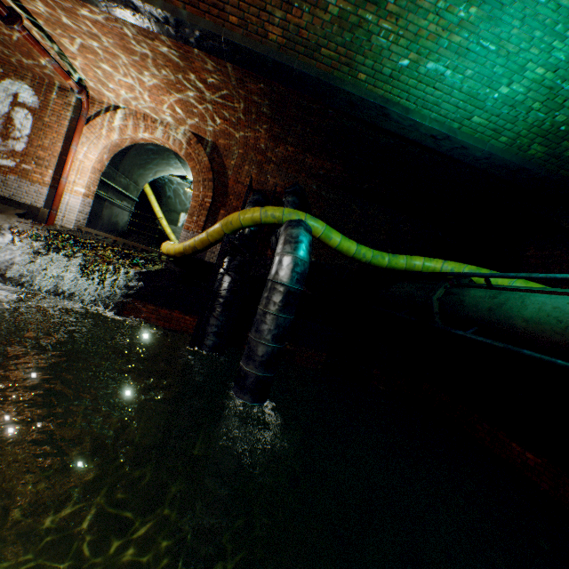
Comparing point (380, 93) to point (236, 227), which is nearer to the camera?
point (380, 93)

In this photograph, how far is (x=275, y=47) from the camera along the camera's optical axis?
4.66 metres

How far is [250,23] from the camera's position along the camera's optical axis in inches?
173

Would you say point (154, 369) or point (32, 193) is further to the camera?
point (32, 193)

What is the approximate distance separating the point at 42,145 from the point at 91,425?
8.35 m

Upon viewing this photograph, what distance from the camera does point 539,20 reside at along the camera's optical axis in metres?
3.41

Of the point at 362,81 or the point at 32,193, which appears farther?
the point at 32,193

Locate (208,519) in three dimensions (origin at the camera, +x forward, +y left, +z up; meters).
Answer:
(4.60, 1.23, -3.80)

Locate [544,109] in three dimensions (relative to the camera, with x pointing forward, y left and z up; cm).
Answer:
(443, -405, 272)

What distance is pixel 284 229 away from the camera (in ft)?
16.7

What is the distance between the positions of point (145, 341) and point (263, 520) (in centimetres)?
521

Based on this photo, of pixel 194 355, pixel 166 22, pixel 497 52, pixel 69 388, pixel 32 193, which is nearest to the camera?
pixel 497 52

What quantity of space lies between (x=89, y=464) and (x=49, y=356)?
9.15 feet

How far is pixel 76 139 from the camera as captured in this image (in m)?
8.53

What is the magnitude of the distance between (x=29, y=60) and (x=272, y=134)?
7.16m

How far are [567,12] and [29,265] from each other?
10243 mm

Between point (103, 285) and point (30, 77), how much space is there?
23.3 ft

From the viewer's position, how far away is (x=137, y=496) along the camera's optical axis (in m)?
6.41

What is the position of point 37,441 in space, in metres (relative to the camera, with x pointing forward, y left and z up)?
(6.71, 5.82, -3.70)

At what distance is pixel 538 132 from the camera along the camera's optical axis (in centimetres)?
482

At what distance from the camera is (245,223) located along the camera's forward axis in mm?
6469

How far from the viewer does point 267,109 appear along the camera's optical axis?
278 inches

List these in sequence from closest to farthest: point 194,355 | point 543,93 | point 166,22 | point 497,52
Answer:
point 497,52
point 543,93
point 166,22
point 194,355
